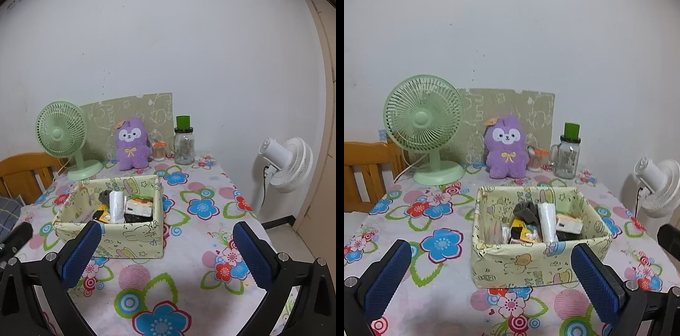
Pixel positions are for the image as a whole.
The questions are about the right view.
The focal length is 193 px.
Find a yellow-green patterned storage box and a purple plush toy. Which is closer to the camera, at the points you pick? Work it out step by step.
Yellow-green patterned storage box: at (538, 265), depth: about 23.2 cm
Purple plush toy: at (507, 148), depth: about 59.7 cm
Compare the depths: 23.2 < 59.7
Closer to the camera: yellow-green patterned storage box
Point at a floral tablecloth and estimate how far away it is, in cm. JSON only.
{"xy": [438, 299], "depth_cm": 24.3}
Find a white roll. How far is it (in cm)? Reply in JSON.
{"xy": [546, 221], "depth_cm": 28.3}
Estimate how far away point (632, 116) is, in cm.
65.5
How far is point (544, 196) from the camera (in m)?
0.355
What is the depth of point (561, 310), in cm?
22.4
